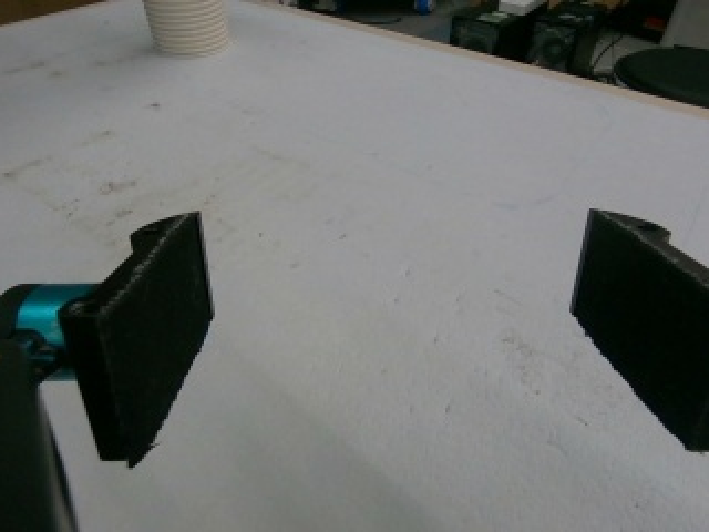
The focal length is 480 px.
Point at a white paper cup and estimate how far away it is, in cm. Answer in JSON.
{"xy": [200, 32], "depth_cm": 44.5}
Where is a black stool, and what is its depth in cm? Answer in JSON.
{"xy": [705, 78], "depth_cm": 94.8}
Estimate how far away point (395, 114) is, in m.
0.36
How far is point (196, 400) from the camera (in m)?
0.18
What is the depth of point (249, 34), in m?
0.50
